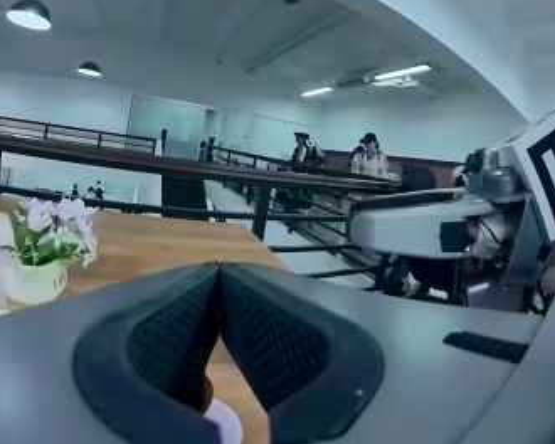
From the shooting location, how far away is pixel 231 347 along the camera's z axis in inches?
4.44

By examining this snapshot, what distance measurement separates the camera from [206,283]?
0.344 ft

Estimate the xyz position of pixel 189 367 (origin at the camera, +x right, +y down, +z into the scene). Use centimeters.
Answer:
(-3.1, 5.8, 9.4)

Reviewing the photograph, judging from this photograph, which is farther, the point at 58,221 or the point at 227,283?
the point at 58,221

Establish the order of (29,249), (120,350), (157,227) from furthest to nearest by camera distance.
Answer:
(157,227) > (29,249) > (120,350)

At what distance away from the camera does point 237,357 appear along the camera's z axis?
0.354ft

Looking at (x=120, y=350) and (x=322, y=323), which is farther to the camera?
(x=322, y=323)

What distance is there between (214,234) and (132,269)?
415 millimetres

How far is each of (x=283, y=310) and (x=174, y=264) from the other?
0.648 meters

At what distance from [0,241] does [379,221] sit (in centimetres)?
79.0

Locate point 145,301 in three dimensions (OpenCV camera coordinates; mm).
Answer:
(-39, 27, 75)

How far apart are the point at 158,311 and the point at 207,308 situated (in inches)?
1.35

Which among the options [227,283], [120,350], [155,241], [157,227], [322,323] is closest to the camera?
[120,350]

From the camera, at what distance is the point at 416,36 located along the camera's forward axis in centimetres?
168.0

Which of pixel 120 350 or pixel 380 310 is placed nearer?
pixel 120 350

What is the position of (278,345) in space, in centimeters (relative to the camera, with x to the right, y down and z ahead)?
(0.1, 4.1, 8.7)

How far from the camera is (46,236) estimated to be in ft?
1.089

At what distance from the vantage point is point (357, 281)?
2.648 m

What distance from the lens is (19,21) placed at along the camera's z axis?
47.40 inches

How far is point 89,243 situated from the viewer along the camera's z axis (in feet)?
1.283

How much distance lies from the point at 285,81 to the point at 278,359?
244.05 inches

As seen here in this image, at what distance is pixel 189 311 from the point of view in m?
0.093

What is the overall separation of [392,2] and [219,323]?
215.9 centimetres
